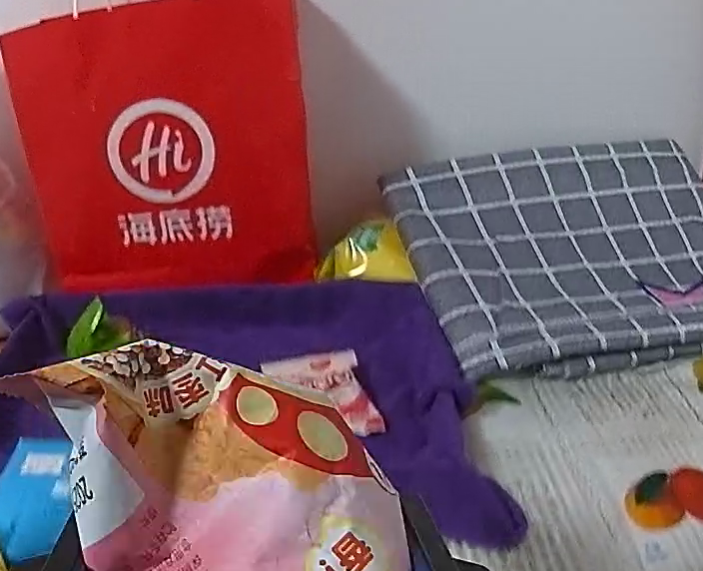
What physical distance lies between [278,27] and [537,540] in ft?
1.248

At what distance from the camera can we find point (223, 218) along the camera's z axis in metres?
0.486

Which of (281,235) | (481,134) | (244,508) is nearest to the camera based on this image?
(244,508)

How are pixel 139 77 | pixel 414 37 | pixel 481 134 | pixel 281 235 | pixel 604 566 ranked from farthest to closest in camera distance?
pixel 481 134
pixel 414 37
pixel 281 235
pixel 139 77
pixel 604 566

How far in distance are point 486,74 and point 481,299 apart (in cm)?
23.9

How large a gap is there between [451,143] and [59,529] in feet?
1.598

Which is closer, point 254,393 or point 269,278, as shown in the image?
point 254,393

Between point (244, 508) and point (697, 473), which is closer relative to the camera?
point (244, 508)

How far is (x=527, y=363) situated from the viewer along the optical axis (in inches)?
16.76

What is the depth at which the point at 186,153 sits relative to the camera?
1.496 feet

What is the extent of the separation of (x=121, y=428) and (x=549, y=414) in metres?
0.366

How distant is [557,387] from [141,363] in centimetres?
39.1

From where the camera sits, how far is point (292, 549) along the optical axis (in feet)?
0.287

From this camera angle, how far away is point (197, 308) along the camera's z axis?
49.9 centimetres

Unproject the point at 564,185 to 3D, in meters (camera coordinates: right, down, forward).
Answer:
(0.206, -0.098, 0.562)

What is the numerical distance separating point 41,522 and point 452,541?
21.9 cm

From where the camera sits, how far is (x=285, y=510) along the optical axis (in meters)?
0.091

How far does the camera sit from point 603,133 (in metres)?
0.599

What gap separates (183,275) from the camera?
508mm

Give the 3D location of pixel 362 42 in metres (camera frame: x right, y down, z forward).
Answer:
(0.016, -0.223, 0.536)

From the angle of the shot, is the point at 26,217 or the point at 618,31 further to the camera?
the point at 618,31

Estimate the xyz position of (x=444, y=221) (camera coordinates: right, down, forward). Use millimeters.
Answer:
(82, -56, 533)

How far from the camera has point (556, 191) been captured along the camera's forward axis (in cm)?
55.9
